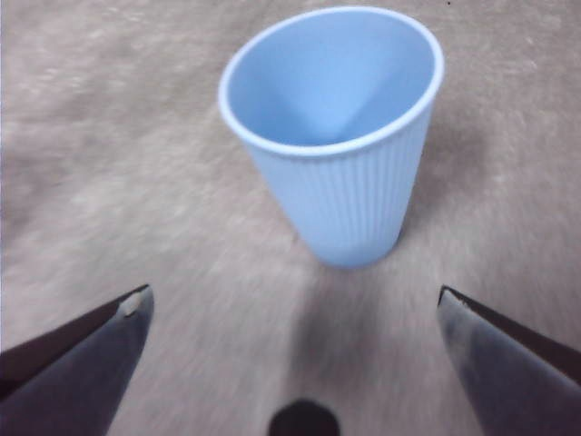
Taking depth into account, what's the distance between the point at x=130, y=86 and the point at x=113, y=171, in cm? Just the number.
10.0
Find the difference in distance from the camera, the point at x=130, y=86 versus the point at x=290, y=43. Give it in cm. Just the number.
18.3
Report the depth difference of the point at x=113, y=171 with respect to the point at x=171, y=293. Give it in cm. Just the number.
6.6
